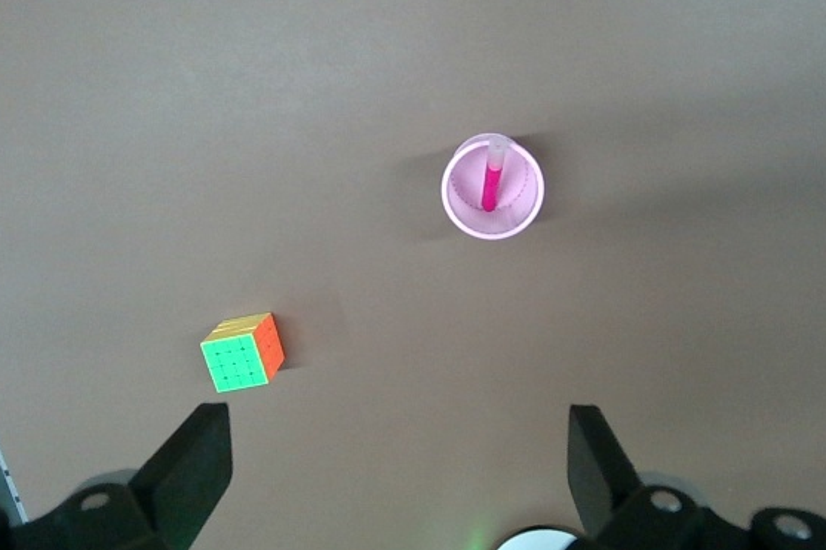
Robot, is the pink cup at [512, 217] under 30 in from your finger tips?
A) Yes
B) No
A)
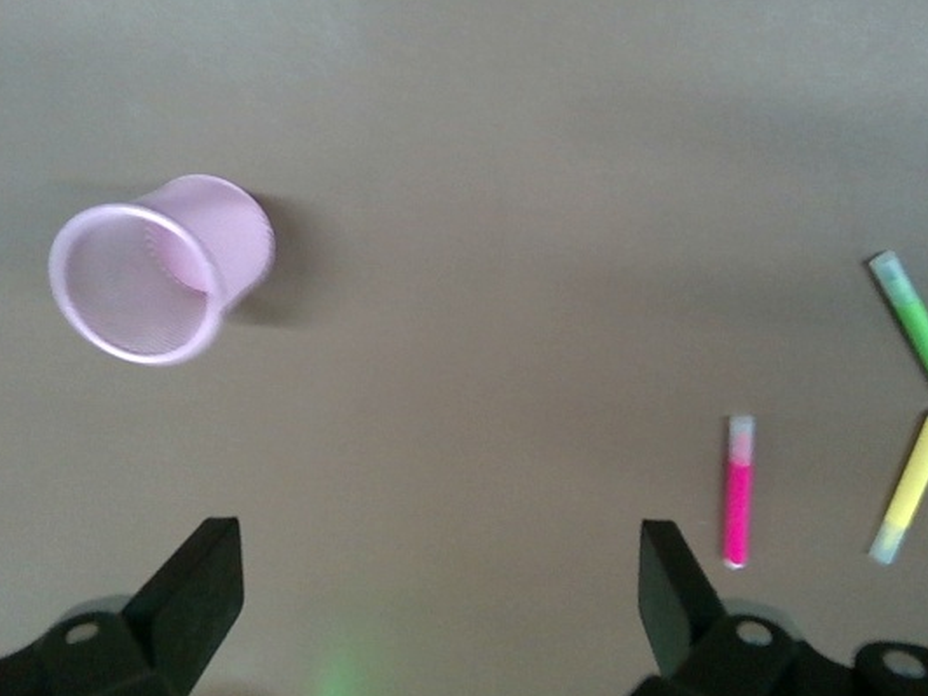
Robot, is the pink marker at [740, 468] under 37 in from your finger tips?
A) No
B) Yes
B)
